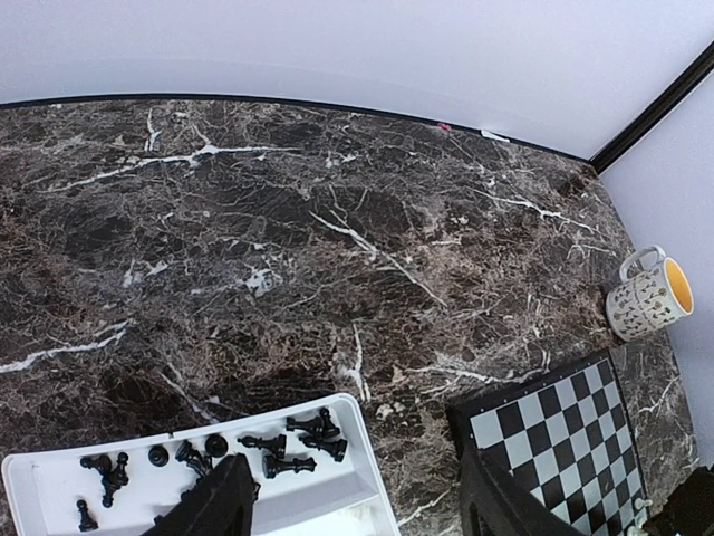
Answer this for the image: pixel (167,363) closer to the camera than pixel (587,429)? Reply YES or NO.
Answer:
YES
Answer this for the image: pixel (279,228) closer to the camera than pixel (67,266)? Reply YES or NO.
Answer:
NO
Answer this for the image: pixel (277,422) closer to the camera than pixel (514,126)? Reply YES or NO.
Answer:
YES
